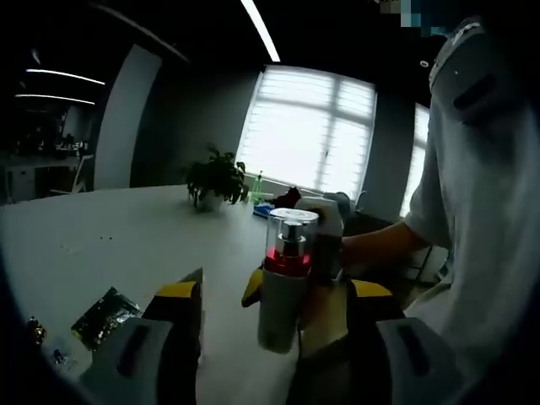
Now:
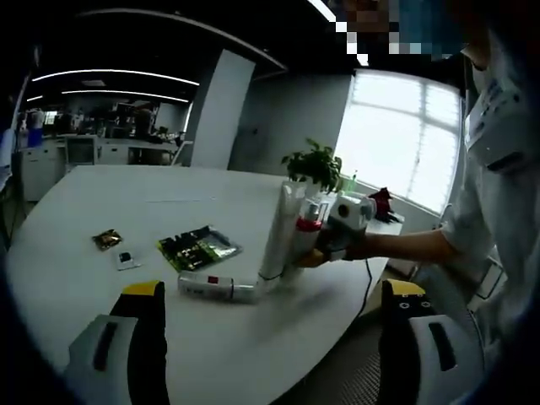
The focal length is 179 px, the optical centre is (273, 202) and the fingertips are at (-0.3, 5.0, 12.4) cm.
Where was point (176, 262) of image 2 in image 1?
[99, 353]
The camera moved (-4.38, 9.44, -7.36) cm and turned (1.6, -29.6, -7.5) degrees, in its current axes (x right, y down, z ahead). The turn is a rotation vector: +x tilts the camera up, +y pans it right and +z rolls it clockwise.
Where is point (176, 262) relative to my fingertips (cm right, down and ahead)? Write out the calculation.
Same point in image 1: (99, 353)
Lens distortion: too large to triangulate
Depth by eye ≈ 27.6 cm
Right of the camera ≈ -17.5 cm
Down from the camera ≈ 11.0 cm
From the fingertips = (right, down, depth) − fingertips = (-17.5, 11.0, 27.6) − (-0.3, 5.0, 12.4) = (-17.2, 6.0, 15.2) cm
Would closing now pinch that exact spot? no
